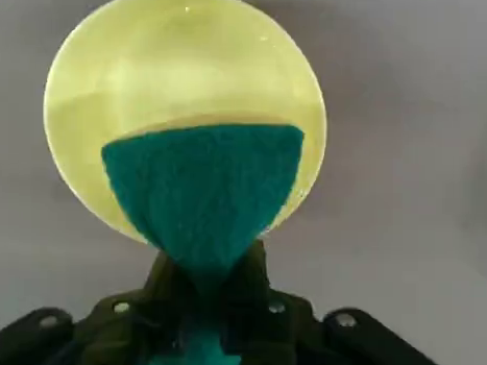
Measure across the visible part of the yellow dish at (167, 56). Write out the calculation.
Physical size ≈ 12.2 cm
Edge pixels: (44, 125), (321, 96)
Size in the image = √((321 − 44)² + (125 − 96)²) = 279 px
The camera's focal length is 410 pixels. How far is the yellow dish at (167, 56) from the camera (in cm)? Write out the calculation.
Depth = focal length × physical size ÷ size in the image = 410 × 12.2 ÷ 279 = 17.9 cm
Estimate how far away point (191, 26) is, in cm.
18.7
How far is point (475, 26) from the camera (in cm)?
19.1
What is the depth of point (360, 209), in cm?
23.0
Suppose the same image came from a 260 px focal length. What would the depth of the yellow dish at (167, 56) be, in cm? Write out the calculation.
Depth = focal length × physical size ÷ size in the image = 260 × 12.2 ÷ 279 = 11.4 cm
